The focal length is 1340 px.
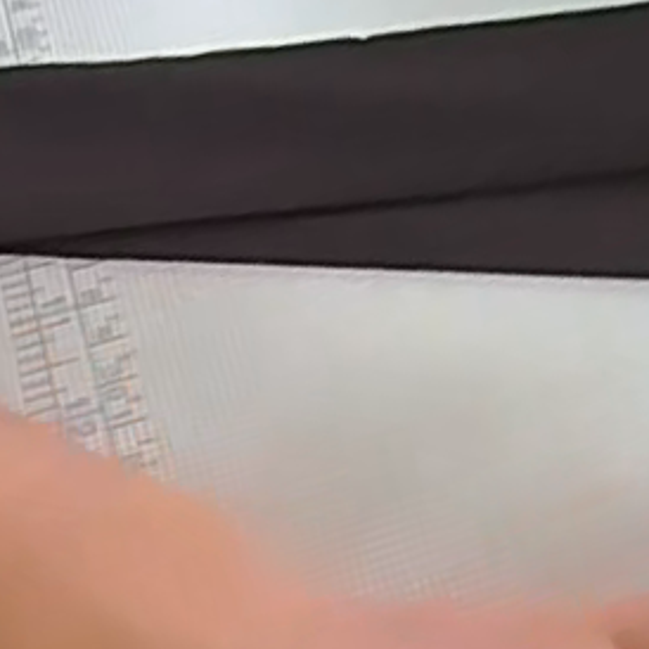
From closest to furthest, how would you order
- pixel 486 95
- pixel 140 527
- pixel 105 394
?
pixel 140 527 → pixel 105 394 → pixel 486 95

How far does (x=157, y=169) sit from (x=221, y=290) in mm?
34

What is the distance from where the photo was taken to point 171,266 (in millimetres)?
278

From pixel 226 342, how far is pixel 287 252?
24 millimetres

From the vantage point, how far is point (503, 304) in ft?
0.87

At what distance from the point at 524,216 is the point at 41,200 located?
102 millimetres

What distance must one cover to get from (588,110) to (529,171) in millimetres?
21

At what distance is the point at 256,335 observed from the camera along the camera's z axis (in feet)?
0.88

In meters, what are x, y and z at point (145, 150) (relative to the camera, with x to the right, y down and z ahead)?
(-0.039, -0.038, 0.295)

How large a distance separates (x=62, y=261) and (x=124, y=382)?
3.2 cm

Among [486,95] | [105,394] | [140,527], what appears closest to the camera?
[140,527]

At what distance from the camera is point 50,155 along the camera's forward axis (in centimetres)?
29.4

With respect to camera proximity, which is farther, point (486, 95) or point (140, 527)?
point (486, 95)

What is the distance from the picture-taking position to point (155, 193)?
0.29m

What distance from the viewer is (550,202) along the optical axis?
0.28 m

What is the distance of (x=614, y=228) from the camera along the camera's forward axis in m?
0.27

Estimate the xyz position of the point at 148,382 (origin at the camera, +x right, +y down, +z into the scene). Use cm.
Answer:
(-3.5, 1.1, 26.5)

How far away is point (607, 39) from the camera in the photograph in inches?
11.99

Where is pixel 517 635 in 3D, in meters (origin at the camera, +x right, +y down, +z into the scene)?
(0.029, 0.047, 0.203)

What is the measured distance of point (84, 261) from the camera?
0.28 m

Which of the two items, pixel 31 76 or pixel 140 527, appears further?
pixel 31 76

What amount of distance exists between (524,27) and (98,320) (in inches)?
4.71

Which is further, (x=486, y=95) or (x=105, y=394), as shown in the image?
(x=486, y=95)
